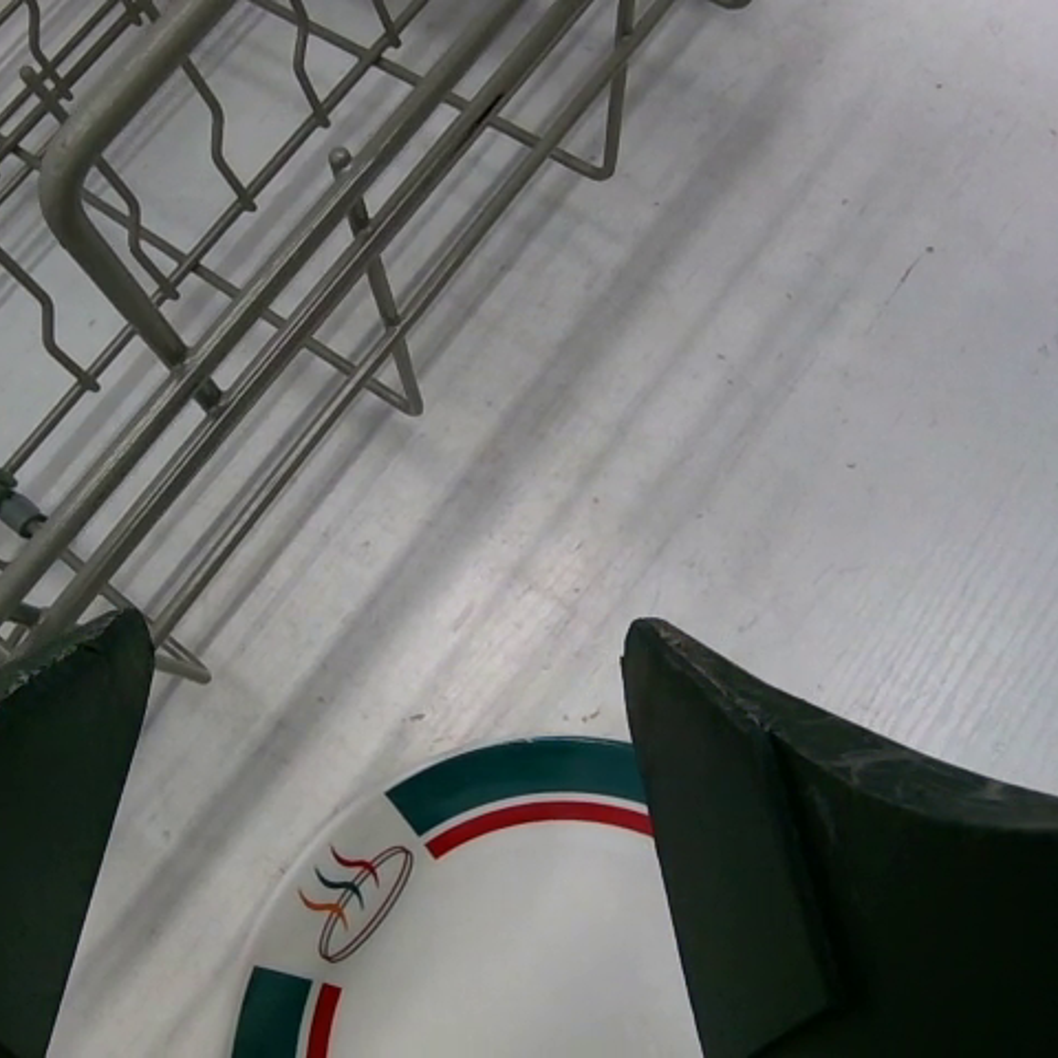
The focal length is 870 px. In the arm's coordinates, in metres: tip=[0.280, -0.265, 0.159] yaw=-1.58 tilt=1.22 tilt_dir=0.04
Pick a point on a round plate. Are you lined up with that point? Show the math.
Round plate: pixel (477, 913)
Where the gripper would land if it went straight down: (460, 730)
Gap right in the image ≈ 0.006 m
Gap up in the image ≈ -0.056 m
Image right, in the arm's axes = (cos(yaw), sin(yaw)) = (cos(-1.58), sin(-1.58)) = (-0.009, -1.000)
Image up, in the arm's axes = (-sin(yaw), cos(yaw)) = (1.000, -0.009)
Move = gap right · image right + gap up · image up = 0.006 · (-0.009, -1.000) + (-0.056) · (1.000, -0.009) = (-0.056, -0.005) m
Target = tip + move = (0.280, -0.265) + (-0.056, -0.005) = (0.224, -0.270) m
Distance to move = √((-0.056)² + (-0.005)²) = 0.056 m
Lined up (within 0.02 m)? 0.056 ≥ 0.02, so no
